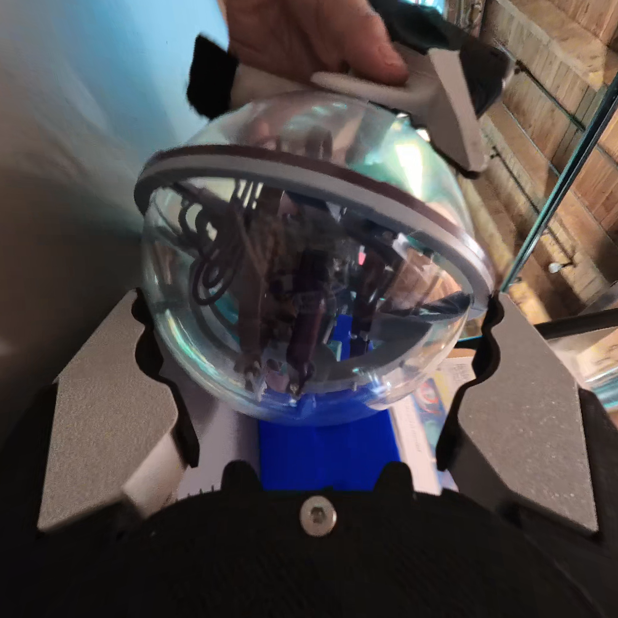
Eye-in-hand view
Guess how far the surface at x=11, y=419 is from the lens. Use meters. Estimated at 0.089 m.
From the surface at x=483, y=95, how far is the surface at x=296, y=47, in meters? Roughly 0.132 m.
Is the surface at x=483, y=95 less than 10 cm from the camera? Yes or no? no
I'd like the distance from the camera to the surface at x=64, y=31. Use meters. Close to 0.139 m.
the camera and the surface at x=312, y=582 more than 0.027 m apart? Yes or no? yes
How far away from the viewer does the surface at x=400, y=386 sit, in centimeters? Depth: 12.4 cm.
